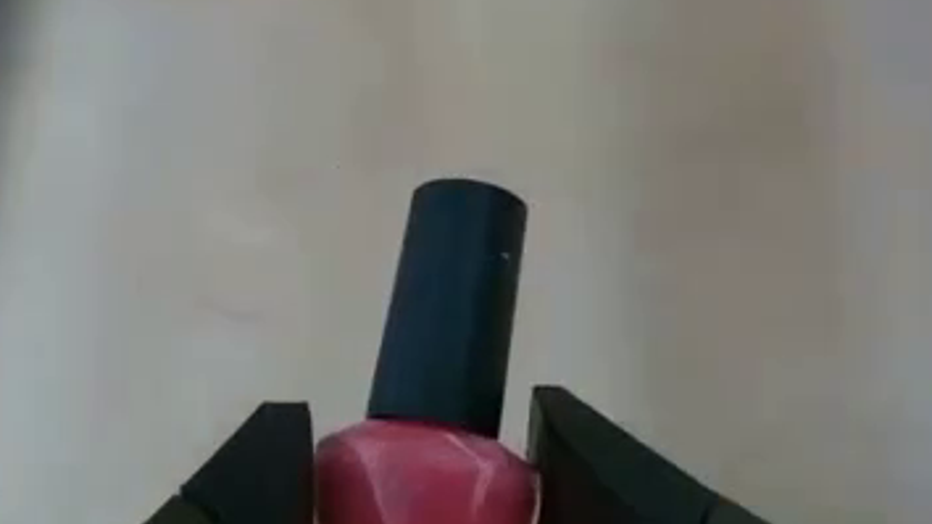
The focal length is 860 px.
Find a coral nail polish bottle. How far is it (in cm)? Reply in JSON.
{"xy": [425, 488], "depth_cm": 8.9}
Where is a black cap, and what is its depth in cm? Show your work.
Pixel: (440, 367)
Edge pixels: (433, 419), (470, 182)
Span in the image = sqrt((470 - 433)^2 + (419 - 182)^2) = 240 px
Actual span ≈ 2.9 cm
Depth = focal length * actual span / span in the image = 860 * 2.9 / 240 = 10.4 cm
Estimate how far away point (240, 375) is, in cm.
21.8
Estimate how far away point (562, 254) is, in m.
0.177
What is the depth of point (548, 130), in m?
0.190
